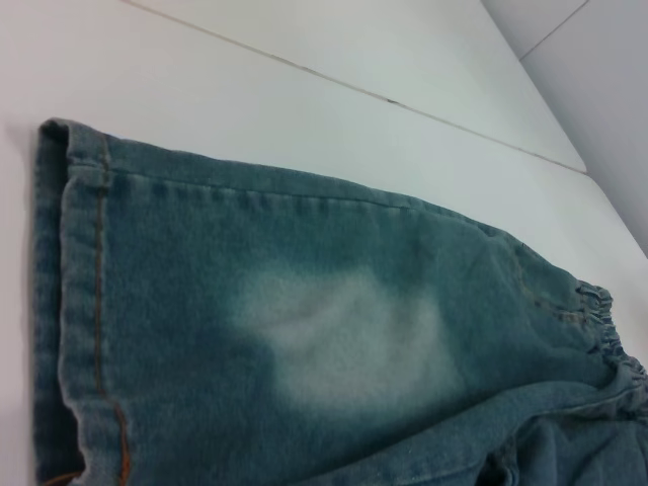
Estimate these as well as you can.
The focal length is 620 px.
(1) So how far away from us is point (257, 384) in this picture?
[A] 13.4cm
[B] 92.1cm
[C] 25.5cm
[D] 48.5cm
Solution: C
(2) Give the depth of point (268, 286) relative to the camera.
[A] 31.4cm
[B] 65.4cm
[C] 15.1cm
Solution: A
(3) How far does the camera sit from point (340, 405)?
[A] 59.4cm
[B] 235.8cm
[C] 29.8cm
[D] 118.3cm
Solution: C
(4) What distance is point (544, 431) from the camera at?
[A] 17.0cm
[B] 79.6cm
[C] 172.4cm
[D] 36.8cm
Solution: D
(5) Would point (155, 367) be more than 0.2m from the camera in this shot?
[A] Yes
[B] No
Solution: A
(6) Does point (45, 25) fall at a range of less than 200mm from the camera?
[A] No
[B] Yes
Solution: A
